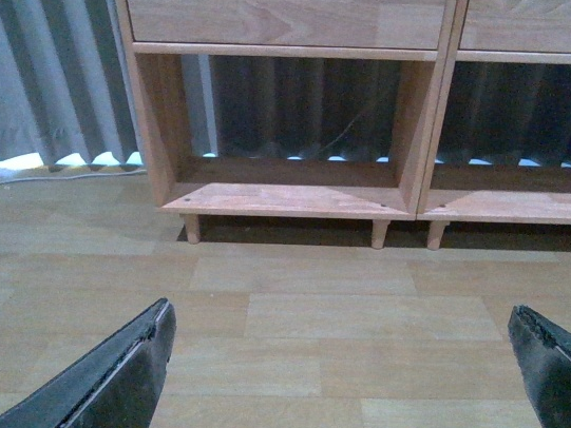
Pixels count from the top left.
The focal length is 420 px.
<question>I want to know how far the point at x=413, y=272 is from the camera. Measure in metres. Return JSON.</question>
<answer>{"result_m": 0.976}</answer>
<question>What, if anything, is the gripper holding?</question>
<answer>The gripper is not holding anything.</answer>
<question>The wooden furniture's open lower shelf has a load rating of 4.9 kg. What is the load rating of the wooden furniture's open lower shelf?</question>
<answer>The open lower shelf has a load rating of 4.9 kg.</answer>
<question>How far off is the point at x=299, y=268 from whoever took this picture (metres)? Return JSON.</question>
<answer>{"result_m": 0.995}</answer>
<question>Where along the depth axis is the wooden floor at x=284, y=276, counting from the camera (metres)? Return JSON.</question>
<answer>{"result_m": 0.968}</answer>
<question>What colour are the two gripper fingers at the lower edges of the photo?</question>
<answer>The gripper fingers are black or dark grey.</answer>
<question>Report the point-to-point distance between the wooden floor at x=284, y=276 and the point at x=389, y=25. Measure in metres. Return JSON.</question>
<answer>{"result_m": 0.562}</answer>
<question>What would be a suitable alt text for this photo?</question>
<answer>A gripper's view across a pale wood-look floor towards low wooden furniture with short legs, in front of a curtain.</answer>
